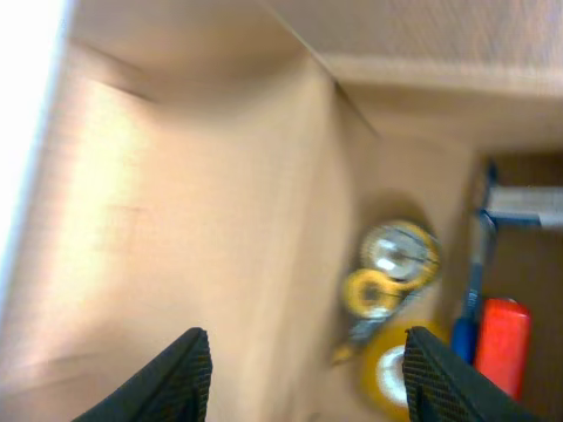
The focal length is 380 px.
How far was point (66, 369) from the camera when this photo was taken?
232 millimetres

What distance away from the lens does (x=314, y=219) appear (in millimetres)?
177

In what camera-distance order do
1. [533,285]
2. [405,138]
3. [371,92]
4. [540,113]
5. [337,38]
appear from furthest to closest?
[337,38] → [405,138] → [533,285] → [371,92] → [540,113]

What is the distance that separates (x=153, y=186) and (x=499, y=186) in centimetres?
19.2

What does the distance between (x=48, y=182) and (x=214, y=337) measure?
0.140 meters

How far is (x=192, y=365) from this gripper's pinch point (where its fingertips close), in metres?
0.028

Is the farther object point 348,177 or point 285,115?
point 348,177

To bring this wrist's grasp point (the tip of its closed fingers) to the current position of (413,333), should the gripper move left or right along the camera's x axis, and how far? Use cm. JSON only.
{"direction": "right", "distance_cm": 2.4}

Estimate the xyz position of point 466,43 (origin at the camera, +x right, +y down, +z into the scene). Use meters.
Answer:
(0.111, -0.100, 0.219)

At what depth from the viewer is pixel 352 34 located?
0.251m

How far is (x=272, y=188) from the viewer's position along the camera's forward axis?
0.515 feet

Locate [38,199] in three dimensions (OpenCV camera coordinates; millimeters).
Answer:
(-139, -6, 228)

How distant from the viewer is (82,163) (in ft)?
0.770

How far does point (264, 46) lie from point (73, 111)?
0.129 metres

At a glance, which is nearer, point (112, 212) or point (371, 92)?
point (371, 92)

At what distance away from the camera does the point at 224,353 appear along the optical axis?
16.6 cm

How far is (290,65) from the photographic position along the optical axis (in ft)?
0.519

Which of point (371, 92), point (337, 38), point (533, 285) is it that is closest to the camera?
point (371, 92)

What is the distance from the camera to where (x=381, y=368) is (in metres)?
0.214

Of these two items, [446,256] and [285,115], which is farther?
[446,256]

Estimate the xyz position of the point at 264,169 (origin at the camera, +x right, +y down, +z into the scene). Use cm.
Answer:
(-0.7, -1.7, 16.0)

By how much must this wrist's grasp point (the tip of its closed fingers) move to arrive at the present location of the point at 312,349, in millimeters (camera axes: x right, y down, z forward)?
(12, 46, 124)

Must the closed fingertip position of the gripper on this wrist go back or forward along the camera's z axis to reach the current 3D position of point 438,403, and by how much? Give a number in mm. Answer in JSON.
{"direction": "back", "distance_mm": 25}

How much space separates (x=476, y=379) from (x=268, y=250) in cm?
10.0

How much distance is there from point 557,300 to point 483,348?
58 mm

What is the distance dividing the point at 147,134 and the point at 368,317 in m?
0.167

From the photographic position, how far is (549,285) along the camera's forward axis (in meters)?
0.191
